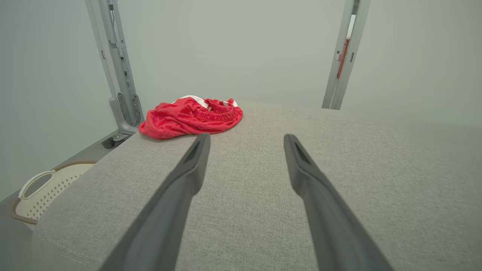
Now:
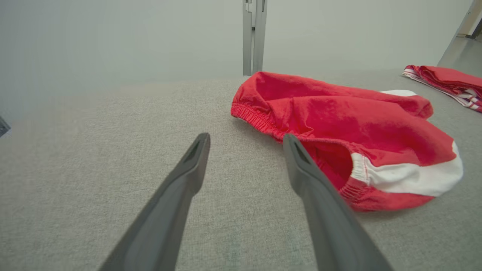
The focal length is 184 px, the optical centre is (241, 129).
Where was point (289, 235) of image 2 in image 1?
[361, 201]
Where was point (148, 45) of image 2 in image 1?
[251, 76]
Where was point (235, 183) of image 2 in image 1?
[324, 166]
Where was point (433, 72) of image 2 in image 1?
out of view
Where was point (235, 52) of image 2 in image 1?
[318, 91]
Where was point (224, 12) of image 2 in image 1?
[317, 59]
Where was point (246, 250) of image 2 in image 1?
hidden
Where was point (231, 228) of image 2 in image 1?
hidden
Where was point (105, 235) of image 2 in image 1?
[245, 169]
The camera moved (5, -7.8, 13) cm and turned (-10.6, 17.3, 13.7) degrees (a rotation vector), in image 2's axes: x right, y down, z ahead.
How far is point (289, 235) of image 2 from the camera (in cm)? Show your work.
Match in image 1: (361, 201)
Lens distortion: small
Without the rotation = (361, 201) rotated by (10.6, -17.3, -13.7) degrees = (298, 138)
Shift in y = 138 - 235 = -97 px
Pixels from centre = 138 - 129 = 9 px
Depth = (focal length · move down - pixels from centre · move ahead) / shift = (184 · (-7.8) - 9 · 13) / (-97) = (-1435.2 - 117) / (-97) = -1552.2 / (-97) = 16.0 cm
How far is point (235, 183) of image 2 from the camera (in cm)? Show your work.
Match in image 1: (324, 166)
Lens distortion: small
Without the rotation = (324, 166) rotated by (10.6, -17.3, -13.7) degrees = (265, 118)
Shift in y = 118 - 183 = -65 px
Pixels from centre = 118 - 129 = -11 px
Depth = (focal length · move down - pixels from centre · move ahead) / shift = (184 · (-7.8) - (-11) · 13) / (-65) = (-1435.2 - (-143)) / (-65) = -1292.2 / (-65) = 19.9 cm
